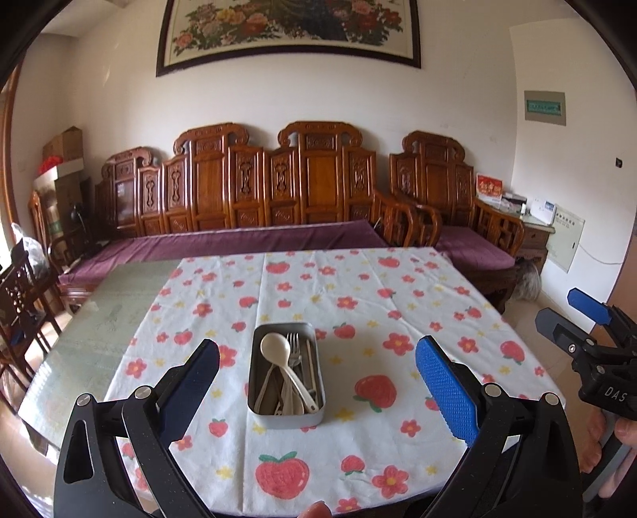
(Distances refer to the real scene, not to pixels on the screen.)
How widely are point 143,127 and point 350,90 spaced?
4.748ft

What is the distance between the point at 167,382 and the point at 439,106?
1966 millimetres

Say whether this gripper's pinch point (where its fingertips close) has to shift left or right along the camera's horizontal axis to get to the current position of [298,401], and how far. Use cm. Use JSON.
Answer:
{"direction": "left", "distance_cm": 3.3}

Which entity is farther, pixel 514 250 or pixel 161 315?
pixel 514 250

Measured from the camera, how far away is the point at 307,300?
0.651m

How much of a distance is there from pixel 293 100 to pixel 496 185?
1.636 metres

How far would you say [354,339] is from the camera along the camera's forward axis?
52.9cm

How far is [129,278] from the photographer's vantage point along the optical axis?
724 millimetres

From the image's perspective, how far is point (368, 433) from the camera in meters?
0.333

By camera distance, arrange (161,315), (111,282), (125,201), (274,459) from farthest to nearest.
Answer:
(125,201), (111,282), (161,315), (274,459)

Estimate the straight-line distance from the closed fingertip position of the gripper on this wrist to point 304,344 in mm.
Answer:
401

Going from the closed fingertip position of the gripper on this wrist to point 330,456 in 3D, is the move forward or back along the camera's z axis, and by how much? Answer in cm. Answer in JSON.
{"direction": "forward", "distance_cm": 16.8}

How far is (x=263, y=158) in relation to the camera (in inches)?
53.66

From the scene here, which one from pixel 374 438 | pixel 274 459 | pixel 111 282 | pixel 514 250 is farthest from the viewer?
pixel 514 250

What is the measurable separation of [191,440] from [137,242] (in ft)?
4.931

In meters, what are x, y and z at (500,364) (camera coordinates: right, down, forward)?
(0.425, 0.217, 0.424)

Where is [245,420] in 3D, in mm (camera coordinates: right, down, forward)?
(-125, 255, 348)

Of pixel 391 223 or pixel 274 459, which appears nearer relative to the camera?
pixel 274 459

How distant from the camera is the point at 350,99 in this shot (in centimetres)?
127.8

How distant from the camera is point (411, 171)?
1469 millimetres

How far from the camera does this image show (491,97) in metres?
1.230

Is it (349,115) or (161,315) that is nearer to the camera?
(161,315)

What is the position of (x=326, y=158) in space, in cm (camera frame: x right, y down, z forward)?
(5.3, -69.7, 140.2)

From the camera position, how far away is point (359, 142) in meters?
1.377

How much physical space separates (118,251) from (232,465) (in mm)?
1540

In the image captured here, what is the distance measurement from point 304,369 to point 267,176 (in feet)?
4.123

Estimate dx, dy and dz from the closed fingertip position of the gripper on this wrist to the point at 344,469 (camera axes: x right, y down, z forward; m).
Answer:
(0.040, 0.264, 0.147)
